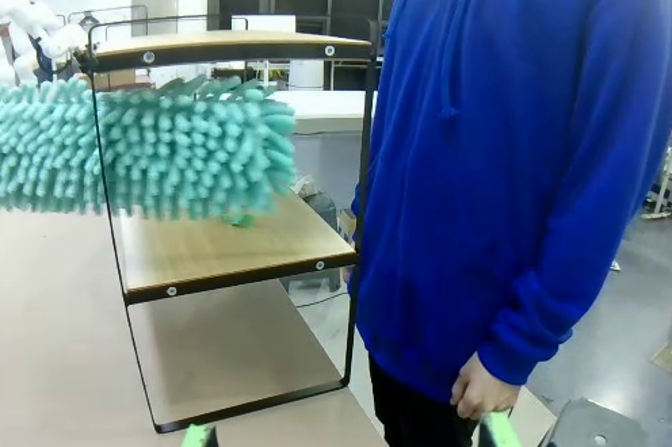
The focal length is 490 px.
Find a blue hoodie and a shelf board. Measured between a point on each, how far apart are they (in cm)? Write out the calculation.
Blue hoodie: at (531, 83), depth ≈ 41.9 cm
Shelf board: at (182, 255), depth ≈ 41.7 cm
Gap across the image ≈ 37.0 cm
Depth gap = 41.9 - 41.7 = 0.2 cm
Straight-line distance = sqrt(gap across the image^2 + depth gap^2) = sqrt(37.0^2 + 0.2^2) = 37.0 cm
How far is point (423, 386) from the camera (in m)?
0.69
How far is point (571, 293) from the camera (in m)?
0.48
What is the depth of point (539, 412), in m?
1.62
